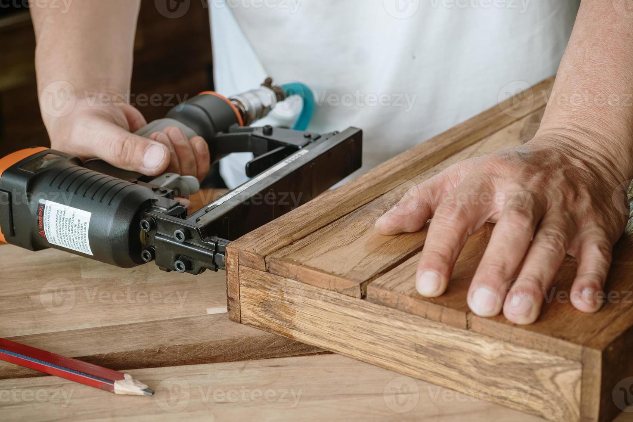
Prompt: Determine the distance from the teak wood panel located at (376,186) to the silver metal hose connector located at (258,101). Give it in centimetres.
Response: 19.5

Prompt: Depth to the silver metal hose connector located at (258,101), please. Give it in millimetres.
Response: 877

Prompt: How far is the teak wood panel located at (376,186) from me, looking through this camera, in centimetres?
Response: 73.1

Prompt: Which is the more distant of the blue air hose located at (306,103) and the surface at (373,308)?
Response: blue air hose located at (306,103)

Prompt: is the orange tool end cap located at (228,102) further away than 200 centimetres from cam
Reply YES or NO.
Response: NO

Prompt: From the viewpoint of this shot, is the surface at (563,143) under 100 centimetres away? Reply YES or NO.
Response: YES

